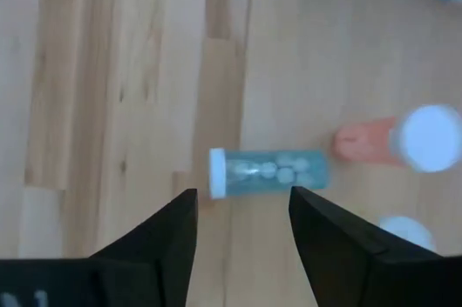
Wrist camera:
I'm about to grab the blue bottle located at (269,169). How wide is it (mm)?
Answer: 23 mm
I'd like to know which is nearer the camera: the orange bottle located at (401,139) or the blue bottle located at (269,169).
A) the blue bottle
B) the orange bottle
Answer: B
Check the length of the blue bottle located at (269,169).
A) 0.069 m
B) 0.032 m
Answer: A
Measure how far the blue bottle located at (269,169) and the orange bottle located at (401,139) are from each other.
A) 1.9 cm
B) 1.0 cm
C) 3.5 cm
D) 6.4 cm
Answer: D
